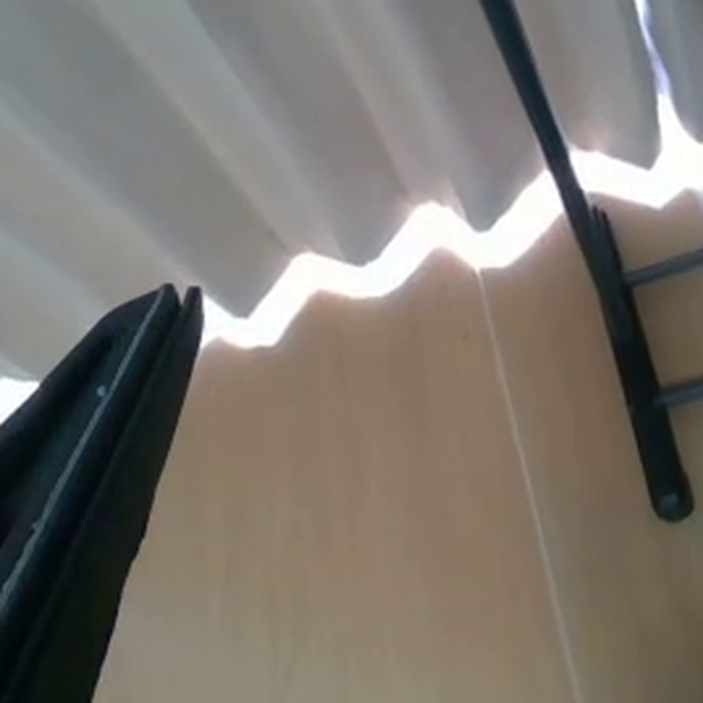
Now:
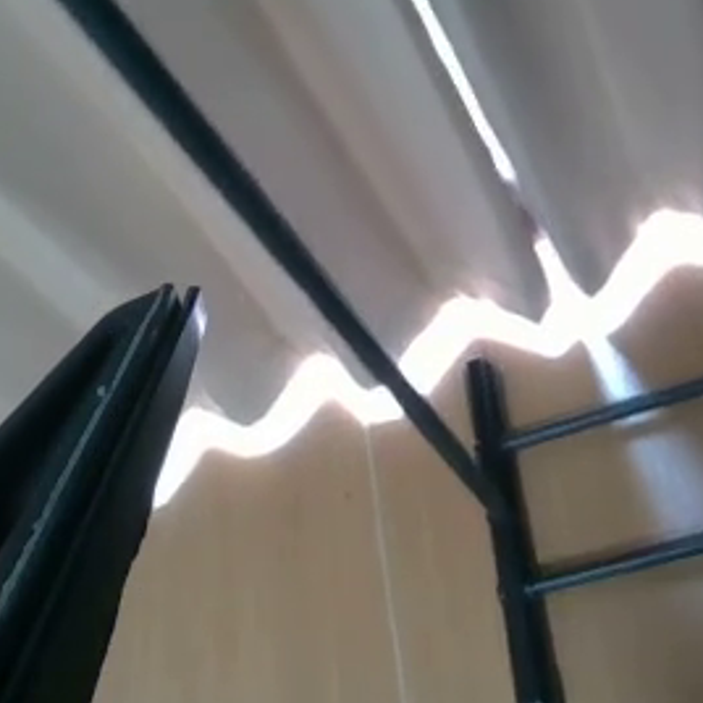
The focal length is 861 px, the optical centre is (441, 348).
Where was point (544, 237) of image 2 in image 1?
[664, 88]
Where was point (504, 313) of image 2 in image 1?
[615, 162]
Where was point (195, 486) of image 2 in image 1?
[306, 326]
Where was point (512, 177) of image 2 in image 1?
[647, 21]
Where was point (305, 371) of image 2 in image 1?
[416, 219]
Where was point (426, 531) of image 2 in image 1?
[546, 361]
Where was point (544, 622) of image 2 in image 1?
[670, 432]
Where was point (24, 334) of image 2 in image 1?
[166, 169]
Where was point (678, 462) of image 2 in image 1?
out of view
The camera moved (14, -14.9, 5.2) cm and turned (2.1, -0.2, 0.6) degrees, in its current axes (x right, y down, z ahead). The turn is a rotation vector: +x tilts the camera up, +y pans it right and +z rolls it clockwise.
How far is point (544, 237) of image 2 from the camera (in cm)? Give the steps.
Same point in image 1: (664, 88)
Lens distortion: small
Without the rotation = (664, 88) rotated by (-2.1, 0.2, -0.6) degrees = (662, 120)
Parallax in x = 662 − 544 = 118 px
Pixels from centre = 662 − 441 = 221 px
Depth = (focal length × move right − pixels from centre × move ahead) / parallax = (861 × 14 − 221 × 5.2) / 118 = (12054 − 1149.2) / 118 = 10904.8 / 118 = 92.4 cm
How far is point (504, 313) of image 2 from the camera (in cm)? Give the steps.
Same point in image 1: (615, 162)
Lens distortion: small
Without the rotation = (615, 162) rotated by (-2.1, 0.2, -0.6) degrees = (615, 193)
Parallax in y = 193 − 313 = -120 px
Pixels from centre = 193 − 348 = -155 px
Depth = (focal length × move down − pixels from centre × move ahead) / parallax = (861 × (-14.9) − (-155) × 5.2) / (-120) = (-12828.9 − (-806)) / (-120) = -12022.9 / (-120) = 100.2 cm
